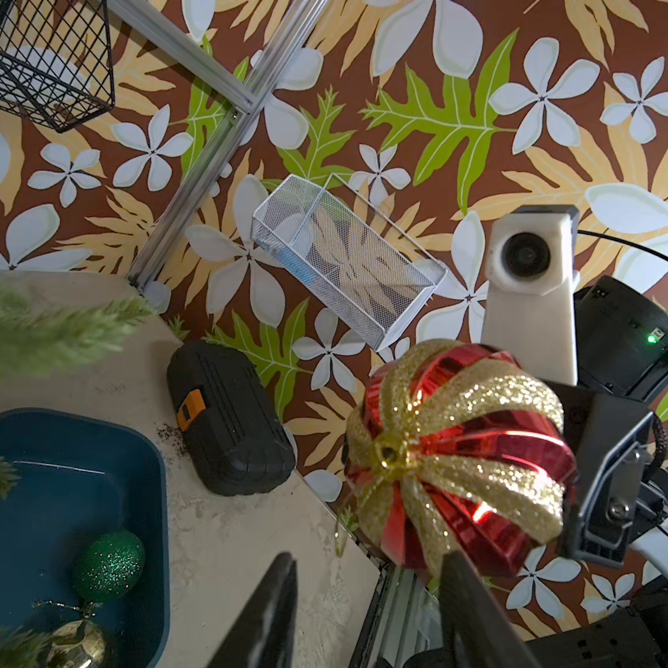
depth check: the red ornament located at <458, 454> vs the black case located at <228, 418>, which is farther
black case

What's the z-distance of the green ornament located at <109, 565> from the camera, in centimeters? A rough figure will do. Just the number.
36

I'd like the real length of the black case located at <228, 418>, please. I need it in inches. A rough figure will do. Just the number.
10

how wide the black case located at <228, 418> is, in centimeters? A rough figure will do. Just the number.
15

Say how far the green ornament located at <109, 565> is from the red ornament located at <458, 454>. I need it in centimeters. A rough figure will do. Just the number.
40

